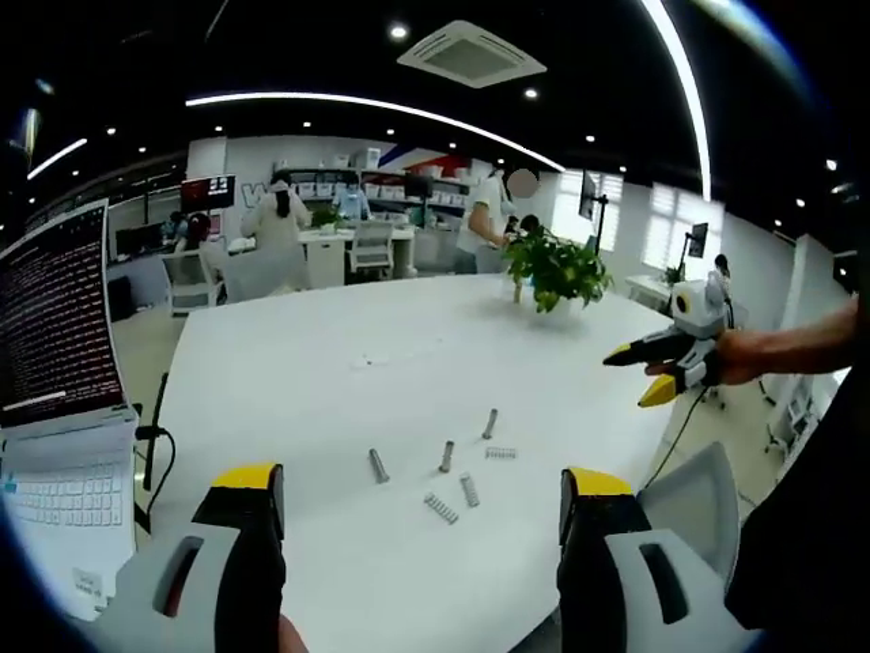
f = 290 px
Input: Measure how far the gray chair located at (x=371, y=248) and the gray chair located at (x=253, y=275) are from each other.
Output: 2125 mm
